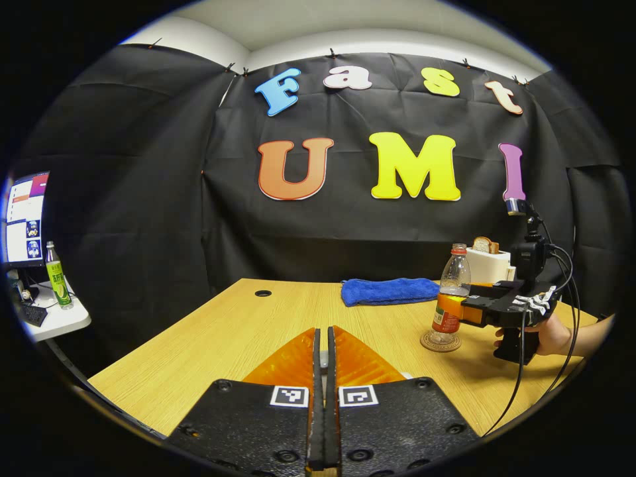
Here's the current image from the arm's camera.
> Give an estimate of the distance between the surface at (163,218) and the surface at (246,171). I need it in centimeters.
Close to 39.8 cm.
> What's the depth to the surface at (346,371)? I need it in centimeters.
That's 8.7 cm.
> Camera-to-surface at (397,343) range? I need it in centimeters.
That's 33.1 cm.
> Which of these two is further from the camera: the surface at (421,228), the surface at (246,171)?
The surface at (246,171), I'd say.
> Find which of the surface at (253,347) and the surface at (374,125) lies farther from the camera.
the surface at (374,125)
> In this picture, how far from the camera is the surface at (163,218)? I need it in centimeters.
The depth is 63.7 cm.
